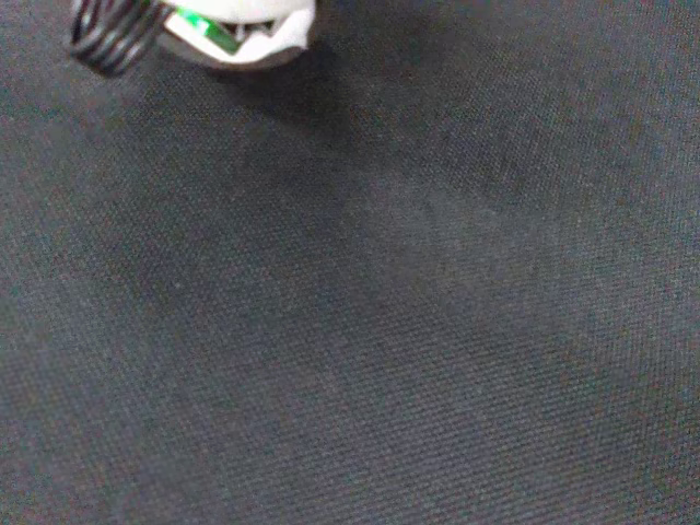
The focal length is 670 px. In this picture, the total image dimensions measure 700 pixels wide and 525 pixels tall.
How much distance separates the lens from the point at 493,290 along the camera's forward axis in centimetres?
10.3

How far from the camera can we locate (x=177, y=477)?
84 mm

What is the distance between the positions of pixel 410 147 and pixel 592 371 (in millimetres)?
47

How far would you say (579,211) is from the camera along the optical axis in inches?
4.46

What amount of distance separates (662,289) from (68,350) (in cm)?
9.0

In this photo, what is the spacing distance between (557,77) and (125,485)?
0.102 m

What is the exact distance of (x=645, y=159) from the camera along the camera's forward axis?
12.1 centimetres

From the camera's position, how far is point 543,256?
10.8 centimetres

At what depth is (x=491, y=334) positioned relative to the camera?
0.100 metres

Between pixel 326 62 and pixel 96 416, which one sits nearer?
pixel 96 416

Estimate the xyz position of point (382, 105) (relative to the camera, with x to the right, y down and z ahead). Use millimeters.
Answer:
(5, -28, 118)

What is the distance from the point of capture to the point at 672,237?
0.113 meters

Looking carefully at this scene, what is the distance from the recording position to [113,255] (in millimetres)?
97

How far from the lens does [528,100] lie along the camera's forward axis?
124 millimetres

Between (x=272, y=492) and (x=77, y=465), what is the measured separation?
2.4 cm

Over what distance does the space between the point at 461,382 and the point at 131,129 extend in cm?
6.5

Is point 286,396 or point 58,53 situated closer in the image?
point 286,396

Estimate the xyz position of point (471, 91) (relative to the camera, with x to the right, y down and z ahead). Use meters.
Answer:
(0.022, -0.032, 0.123)

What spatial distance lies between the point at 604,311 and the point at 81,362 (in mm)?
77

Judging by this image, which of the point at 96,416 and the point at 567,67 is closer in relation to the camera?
the point at 96,416

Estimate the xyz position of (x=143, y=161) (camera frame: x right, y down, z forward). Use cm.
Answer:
(-3.3, -1.6, 10.6)
